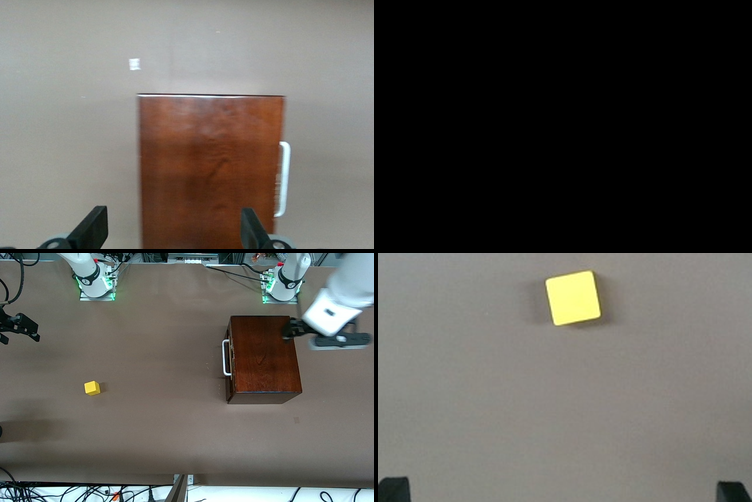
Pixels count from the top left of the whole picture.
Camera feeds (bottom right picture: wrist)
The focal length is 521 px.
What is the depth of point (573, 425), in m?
0.604
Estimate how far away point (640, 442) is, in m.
0.604
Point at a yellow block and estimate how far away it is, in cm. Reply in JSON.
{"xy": [574, 300], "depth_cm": 54.5}
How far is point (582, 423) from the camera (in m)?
0.604
